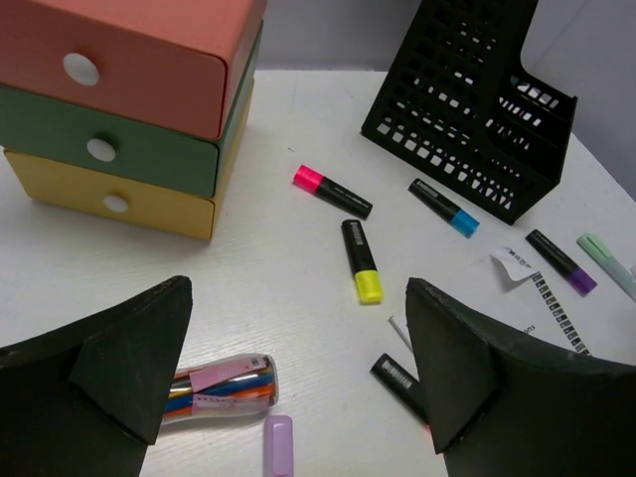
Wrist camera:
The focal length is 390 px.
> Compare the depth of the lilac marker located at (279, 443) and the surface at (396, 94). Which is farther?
surface at (396, 94)
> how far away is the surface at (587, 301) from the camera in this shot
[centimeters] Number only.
51.8
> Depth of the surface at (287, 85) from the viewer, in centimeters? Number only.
59.8
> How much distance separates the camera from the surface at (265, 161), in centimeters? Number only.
50.3
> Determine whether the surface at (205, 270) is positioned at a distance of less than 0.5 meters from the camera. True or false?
True
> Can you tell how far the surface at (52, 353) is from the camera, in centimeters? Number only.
7.6
